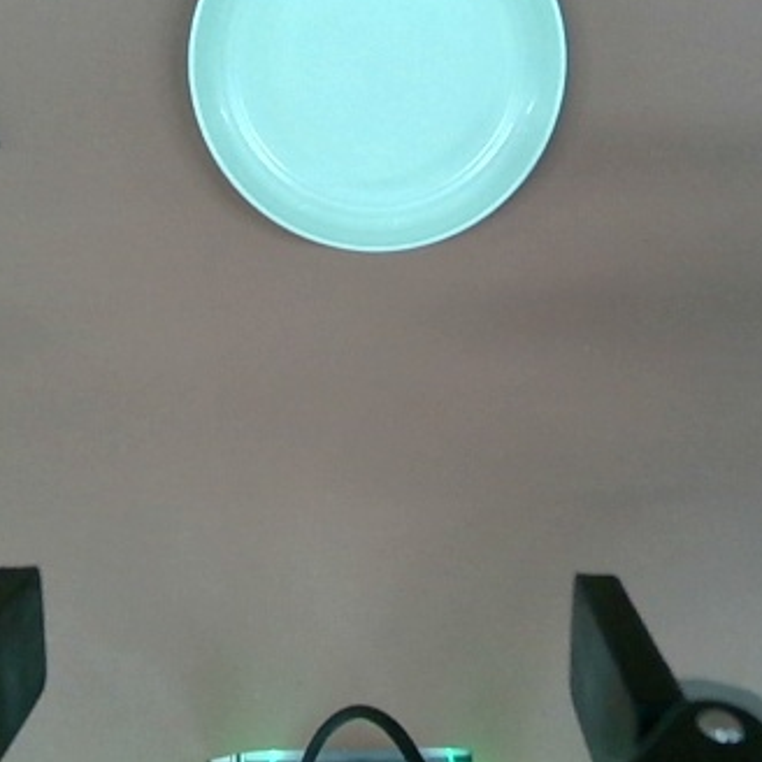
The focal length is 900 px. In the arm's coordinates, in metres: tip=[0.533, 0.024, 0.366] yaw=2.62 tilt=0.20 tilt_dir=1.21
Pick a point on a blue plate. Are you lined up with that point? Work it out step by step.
Blue plate: pixel (377, 42)
Going straight down, the gripper lands at: (328, 171)
Error right in the image ≈ 0.029 m
Error up in the image ≈ 0.071 m
Image right, in the arm's axes = (cos(yaw), sin(yaw)) = (cos(2.62), sin(2.62)) = (-0.867, 0.498)
Image up, in the arm's axes = (-sin(yaw), cos(yaw)) = (-0.498, -0.867)
Move = error right × image right + error up × image up = 0.029 × (-0.867, 0.498) + 0.071 × (-0.498, -0.867) = (-0.061, -0.047) m
New position = tip + move = (0.533, 0.024) + (-0.061, -0.047) = (0.472, -0.023) m
Length of the move = √((-0.061)² + (-0.047)²) = 0.077 m
Lined up (within 0.02 m)? 0.077 ≥ 0.02, so no
